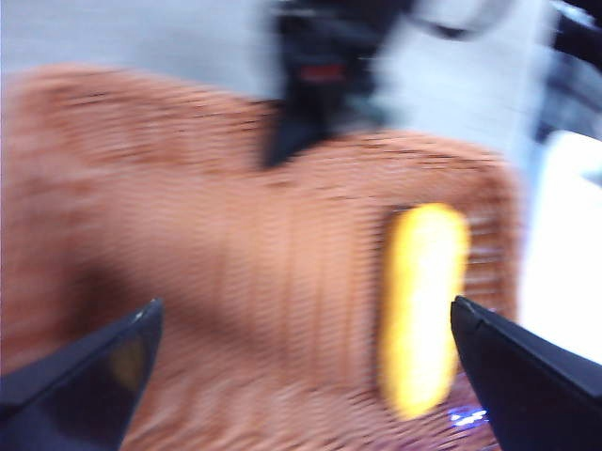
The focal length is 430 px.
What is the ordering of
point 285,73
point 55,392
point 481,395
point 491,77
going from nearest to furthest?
point 55,392, point 481,395, point 285,73, point 491,77

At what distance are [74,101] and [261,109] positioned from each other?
111 millimetres

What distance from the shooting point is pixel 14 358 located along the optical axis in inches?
9.12

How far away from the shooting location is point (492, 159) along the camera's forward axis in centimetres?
30.1

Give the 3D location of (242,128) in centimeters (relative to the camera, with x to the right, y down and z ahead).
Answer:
(-4.3, -6.4, 28.0)

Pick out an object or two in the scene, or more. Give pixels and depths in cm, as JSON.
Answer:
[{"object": "corn", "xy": [423, 311], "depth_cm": 29.2}, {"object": "basket", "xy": [217, 264], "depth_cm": 29.6}]

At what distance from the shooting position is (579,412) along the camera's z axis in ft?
0.257

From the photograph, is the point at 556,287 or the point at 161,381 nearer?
the point at 161,381

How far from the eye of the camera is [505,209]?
30.2 centimetres

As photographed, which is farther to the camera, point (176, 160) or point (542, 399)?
point (176, 160)

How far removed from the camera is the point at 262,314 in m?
0.293

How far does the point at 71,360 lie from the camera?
0.091m

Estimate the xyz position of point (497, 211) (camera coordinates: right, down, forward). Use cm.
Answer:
(13.6, -1.0, 30.8)

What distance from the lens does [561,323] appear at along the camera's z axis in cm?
35.8

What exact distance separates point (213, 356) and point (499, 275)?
0.663 ft

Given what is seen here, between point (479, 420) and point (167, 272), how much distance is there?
24.3 centimetres

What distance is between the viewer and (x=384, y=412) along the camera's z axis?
11.78 inches
